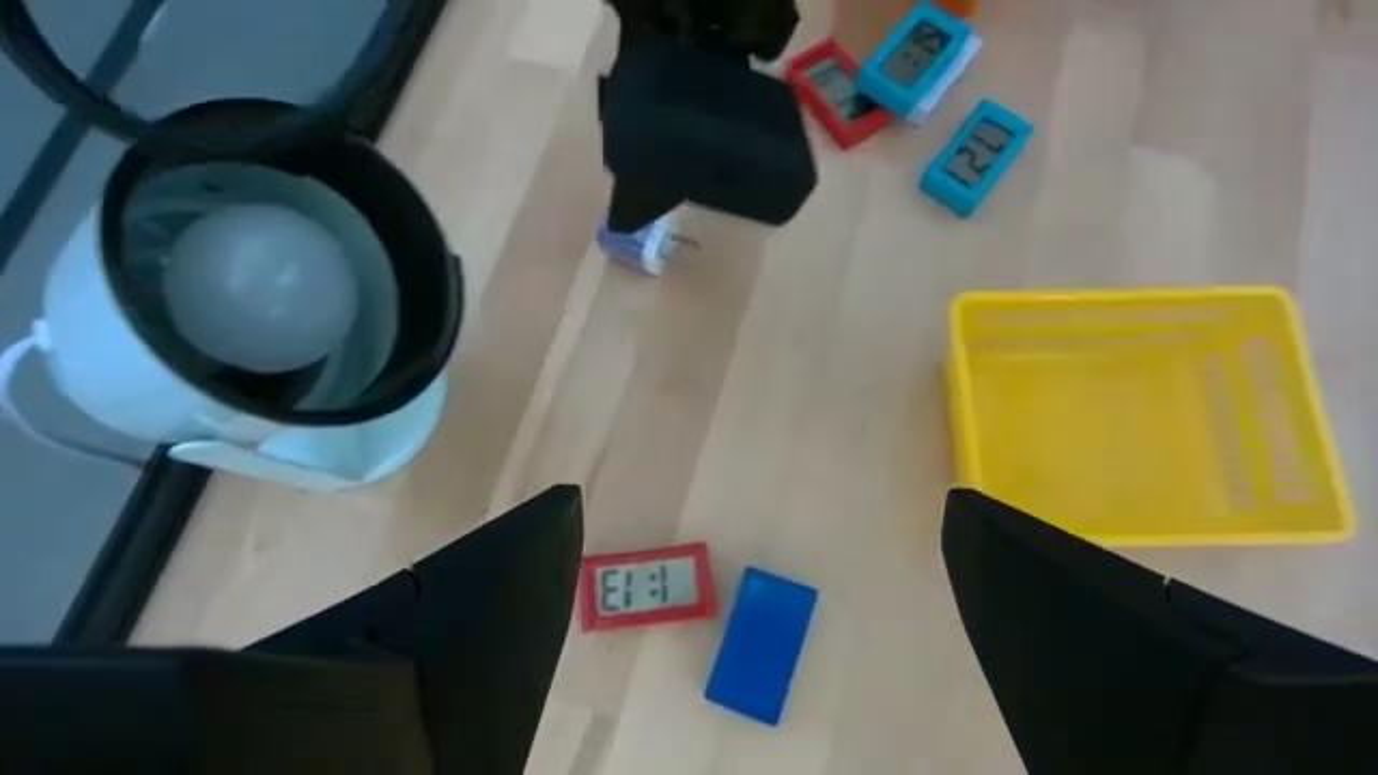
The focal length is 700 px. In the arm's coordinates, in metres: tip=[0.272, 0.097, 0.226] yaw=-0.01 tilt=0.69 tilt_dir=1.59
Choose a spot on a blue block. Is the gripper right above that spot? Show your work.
Blue block: pixel (761, 642)
Spot straight below the gripper: (730, 598)
Error right in the picture: about 0.013 m
Error up in the picture: about -0.021 m
Picture right, in the arm's axes = (cos(yaw), sin(yaw)) = (cos(-0.01), sin(-0.01)) = (1.000, -0.010)
Picture up, in the arm's axes = (-sin(yaw), cos(yaw)) = (0.010, 1.000)
Move = error right * picture right + error up * picture up = 0.013 * (1.000, -0.010) + (-0.021) * (0.010, 1.000) = (0.013, -0.021) m
New position = tip + move = (0.272, 0.097) + (0.013, -0.021) = (0.285, 0.076) m
Distance to move = sqrt(0.013^2 + (-0.021)^2) = 0.025 m
Lined up (within 0.02 m)? 0.025 >= 0.02, so no
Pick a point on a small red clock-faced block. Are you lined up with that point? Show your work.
Small red clock-faced block: pixel (647, 586)
Spot straight below the gripper: (730, 598)
Error right in the picture: about -0.039 m
Error up in the picture: about 0.005 m
Picture right, in the arm's axes = (cos(yaw), sin(yaw)) = (cos(-0.01), sin(-0.01)) = (1.000, -0.010)
Picture up, in the arm's axes = (-sin(yaw), cos(yaw)) = (0.010, 1.000)
Move = error right * picture right + error up * picture up = -0.039 * (1.000, -0.010) + 0.005 * (0.010, 1.000) = (-0.039, 0.005) m
New position = tip + move = (0.272, 0.097) + (-0.039, 0.005) = (0.233, 0.102) m
Distance to move = sqrt((-0.039)^2 + 0.005^2) = 0.039 m
Lined up (within 0.02 m)? 0.039 >= 0.02, so no
